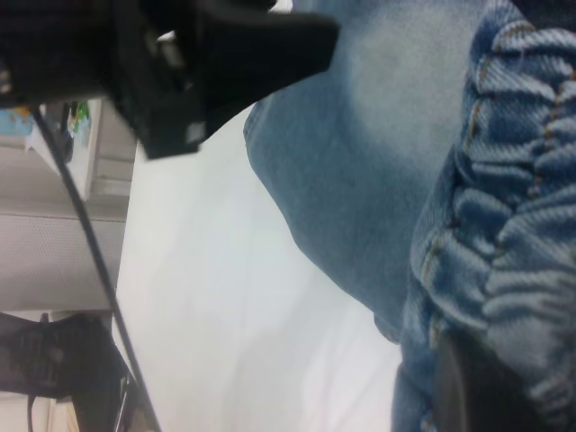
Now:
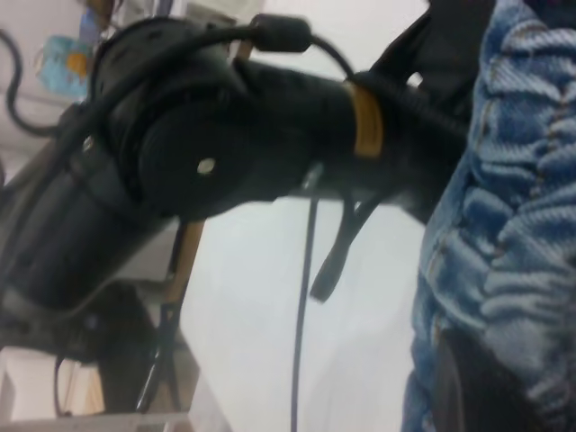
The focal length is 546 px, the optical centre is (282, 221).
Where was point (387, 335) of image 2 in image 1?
[266, 306]
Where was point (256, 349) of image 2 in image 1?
[173, 344]
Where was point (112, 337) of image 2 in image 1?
[80, 370]
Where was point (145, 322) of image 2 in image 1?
[112, 351]
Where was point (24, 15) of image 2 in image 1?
out of view
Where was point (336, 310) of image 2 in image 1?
[229, 292]
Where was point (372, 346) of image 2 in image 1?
[256, 319]
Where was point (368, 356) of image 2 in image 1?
[254, 329]
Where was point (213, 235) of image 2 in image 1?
[133, 243]
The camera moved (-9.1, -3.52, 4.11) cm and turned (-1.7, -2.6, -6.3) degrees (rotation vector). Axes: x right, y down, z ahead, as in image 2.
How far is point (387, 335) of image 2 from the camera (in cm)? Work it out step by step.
Same point in image 1: (266, 306)
Lens distortion: small
Corrected for the turn = (266, 306) rotated by (1.7, 2.6, 6.3) degrees = (282, 289)
Disparity in x = 282 - 387 = -105 px
Pixels from centre = 282 - 282 = 0 px
Depth = (focal length * move right - pixels from centre * move ahead) / disparity = (546 * (-9.1) - 0 * 4.11) / (-105) = (-4968.6 - 0) / (-105) = -4968.6 / (-105) = 47.3 cm
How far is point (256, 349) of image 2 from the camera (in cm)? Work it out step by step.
Same point in image 1: (173, 344)
Lens distortion: small
Corrected for the turn = (173, 344) rotated by (1.7, 2.6, 6.3) degrees = (187, 315)
Disparity in x = 187 - 256 = -69 px
Pixels from centre = 187 - 282 = -95 px
Depth = (focal length * move right - pixels from centre * move ahead) / disparity = (546 * (-9.1) - (-95) * 4.11) / (-69) = (-4968.6 - (-390.45)) / (-69) = -4578.15 / (-69) = 66.3 cm
